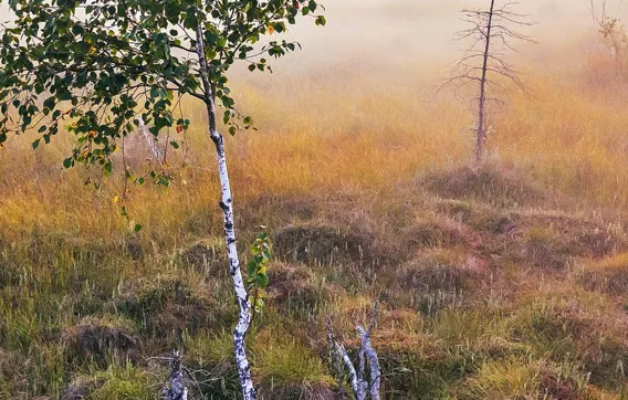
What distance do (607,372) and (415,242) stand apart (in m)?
3.74

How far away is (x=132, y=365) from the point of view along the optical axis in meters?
7.62

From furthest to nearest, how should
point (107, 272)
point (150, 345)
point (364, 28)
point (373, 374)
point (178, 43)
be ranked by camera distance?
point (364, 28)
point (107, 272)
point (150, 345)
point (373, 374)
point (178, 43)

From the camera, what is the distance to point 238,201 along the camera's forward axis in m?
12.5

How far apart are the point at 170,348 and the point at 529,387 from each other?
11.2 feet

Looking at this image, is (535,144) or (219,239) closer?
(219,239)

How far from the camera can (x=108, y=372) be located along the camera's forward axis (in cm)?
720

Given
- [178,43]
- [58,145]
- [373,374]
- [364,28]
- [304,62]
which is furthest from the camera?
[364,28]

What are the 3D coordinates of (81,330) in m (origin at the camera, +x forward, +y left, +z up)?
(8.09, 2.38, -1.33)

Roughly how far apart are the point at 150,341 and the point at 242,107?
12.0 meters

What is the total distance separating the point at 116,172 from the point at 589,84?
44.4ft

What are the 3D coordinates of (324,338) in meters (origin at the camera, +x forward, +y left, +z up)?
(8.33, -0.09, -1.41)

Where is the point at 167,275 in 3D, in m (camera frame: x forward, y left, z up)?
(9.32, 1.72, -0.88)

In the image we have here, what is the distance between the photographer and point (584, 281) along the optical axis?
1034cm

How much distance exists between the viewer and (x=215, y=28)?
525 centimetres

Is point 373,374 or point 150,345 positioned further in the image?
point 150,345

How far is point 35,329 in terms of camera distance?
27.3 ft

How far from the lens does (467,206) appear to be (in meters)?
12.8

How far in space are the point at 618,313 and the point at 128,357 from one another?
5.48 m

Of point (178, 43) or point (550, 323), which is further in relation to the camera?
point (550, 323)

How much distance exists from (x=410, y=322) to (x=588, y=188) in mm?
6621

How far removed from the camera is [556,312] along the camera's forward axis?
9.22m

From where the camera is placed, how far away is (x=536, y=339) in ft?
28.3
